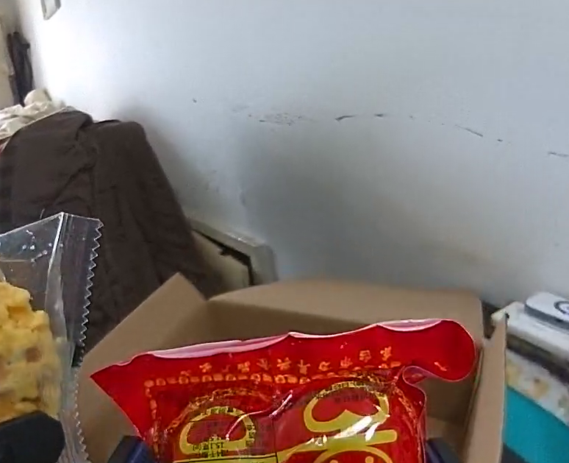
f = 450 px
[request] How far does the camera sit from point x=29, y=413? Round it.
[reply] Roughly 12cm from the viewpoint.
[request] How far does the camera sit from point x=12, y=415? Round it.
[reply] Roughly 11cm from the viewpoint.
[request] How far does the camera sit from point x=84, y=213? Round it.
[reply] Roughly 72cm from the viewpoint.
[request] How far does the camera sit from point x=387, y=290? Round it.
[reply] Roughly 49cm from the viewpoint.
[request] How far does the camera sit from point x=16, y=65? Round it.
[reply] Roughly 233cm from the viewpoint.
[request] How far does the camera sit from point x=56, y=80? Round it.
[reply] Roughly 188cm from the viewpoint.
